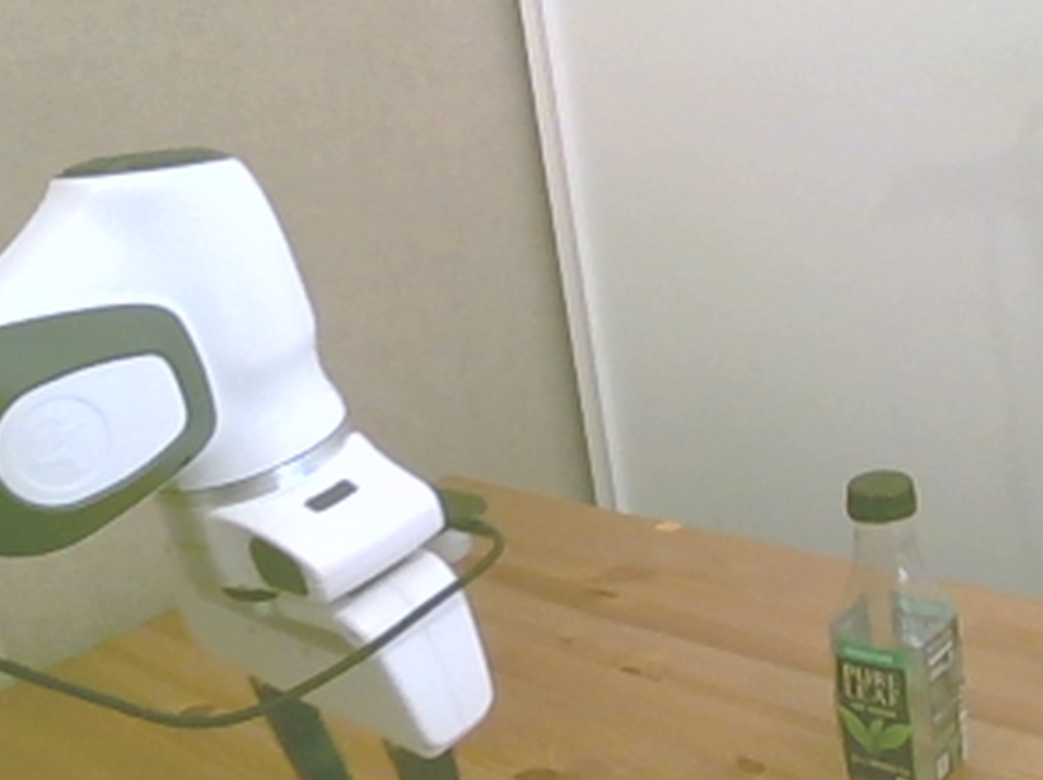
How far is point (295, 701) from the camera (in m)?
0.673
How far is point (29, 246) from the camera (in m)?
0.523
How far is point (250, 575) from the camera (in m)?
0.568
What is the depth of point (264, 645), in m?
0.636
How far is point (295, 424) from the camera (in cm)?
57.1
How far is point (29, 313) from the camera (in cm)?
49.7
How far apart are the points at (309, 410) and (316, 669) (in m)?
0.119
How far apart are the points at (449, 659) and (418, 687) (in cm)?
1.7
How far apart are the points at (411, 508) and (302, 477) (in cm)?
4.9
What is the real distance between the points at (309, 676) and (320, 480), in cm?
10.0
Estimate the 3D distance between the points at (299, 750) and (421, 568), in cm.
17.5
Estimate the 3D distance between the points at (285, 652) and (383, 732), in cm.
6.0
